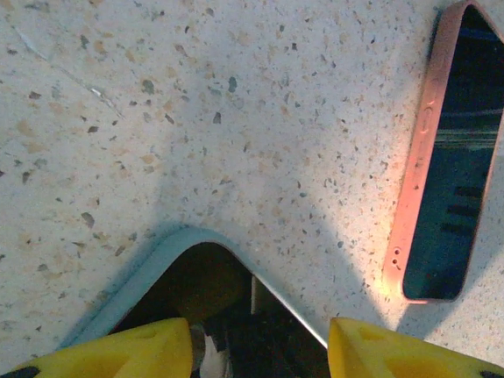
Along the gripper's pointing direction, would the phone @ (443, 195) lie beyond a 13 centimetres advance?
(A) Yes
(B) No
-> (B)
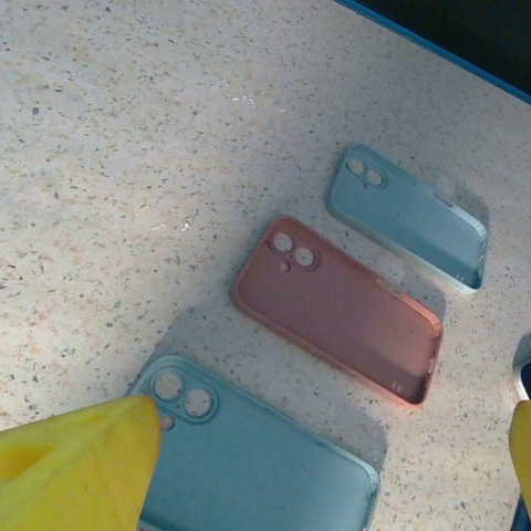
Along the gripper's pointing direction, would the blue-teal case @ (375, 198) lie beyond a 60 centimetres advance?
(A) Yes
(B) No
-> (B)
